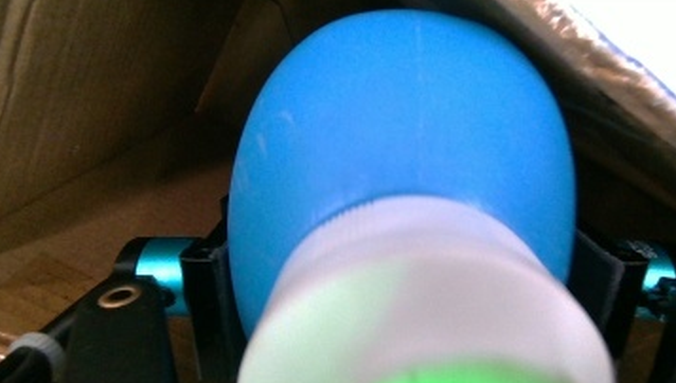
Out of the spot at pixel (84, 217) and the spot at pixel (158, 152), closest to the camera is the spot at pixel (84, 217).
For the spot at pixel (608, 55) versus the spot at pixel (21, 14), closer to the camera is the spot at pixel (608, 55).
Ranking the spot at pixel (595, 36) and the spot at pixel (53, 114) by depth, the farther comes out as the spot at pixel (53, 114).
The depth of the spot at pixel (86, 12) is 3.5 in.
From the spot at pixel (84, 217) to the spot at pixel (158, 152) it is 2.2 in.
